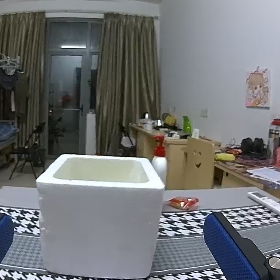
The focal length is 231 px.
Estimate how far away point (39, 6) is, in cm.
359.8
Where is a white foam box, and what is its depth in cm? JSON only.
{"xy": [101, 215], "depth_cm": 30.0}
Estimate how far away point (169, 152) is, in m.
2.035
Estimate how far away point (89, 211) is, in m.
0.299
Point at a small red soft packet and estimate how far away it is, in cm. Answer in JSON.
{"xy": [183, 202], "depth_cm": 59.1}
